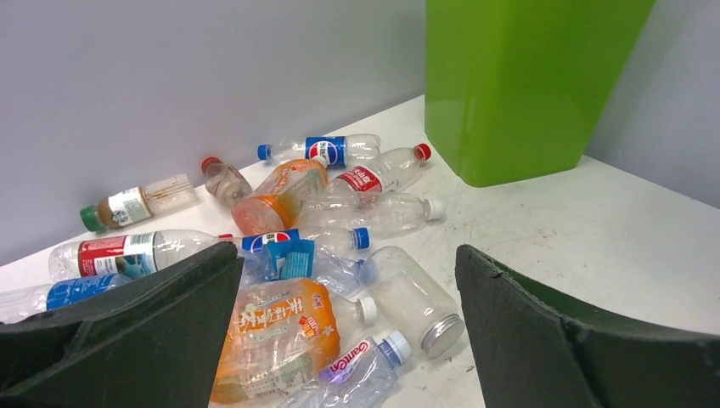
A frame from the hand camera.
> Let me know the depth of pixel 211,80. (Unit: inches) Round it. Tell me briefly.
Pixel 211,80 appears at a camera distance of 24 in.
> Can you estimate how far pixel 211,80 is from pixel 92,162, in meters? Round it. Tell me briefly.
The vector from pixel 92,162 to pixel 211,80 has a length of 0.23 m.
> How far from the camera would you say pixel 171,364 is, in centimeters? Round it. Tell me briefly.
In this image, the depth of pixel 171,364 is roughly 10 cm.
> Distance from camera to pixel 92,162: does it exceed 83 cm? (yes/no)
No.
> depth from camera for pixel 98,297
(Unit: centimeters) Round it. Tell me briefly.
Seen from the camera, pixel 98,297 lies at a depth of 9 cm.
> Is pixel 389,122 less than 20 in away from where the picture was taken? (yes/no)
No.
